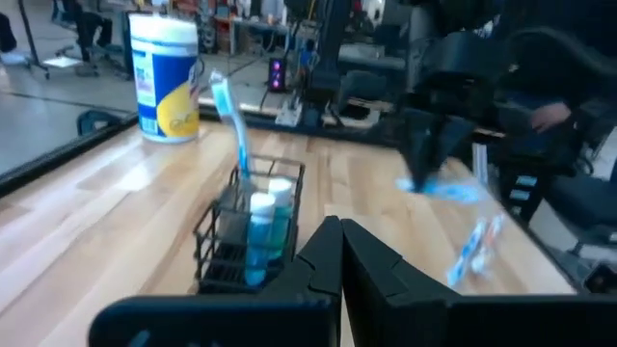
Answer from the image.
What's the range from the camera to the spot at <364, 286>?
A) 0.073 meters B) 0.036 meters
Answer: A
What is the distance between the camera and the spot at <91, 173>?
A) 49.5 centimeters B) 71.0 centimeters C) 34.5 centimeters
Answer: A
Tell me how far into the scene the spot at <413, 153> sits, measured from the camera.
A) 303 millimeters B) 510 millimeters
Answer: A
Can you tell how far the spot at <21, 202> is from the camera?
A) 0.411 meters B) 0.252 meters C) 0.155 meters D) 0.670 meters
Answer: A
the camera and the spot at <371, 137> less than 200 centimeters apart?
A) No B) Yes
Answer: B
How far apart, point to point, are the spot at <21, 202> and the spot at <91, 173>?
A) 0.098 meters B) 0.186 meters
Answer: A
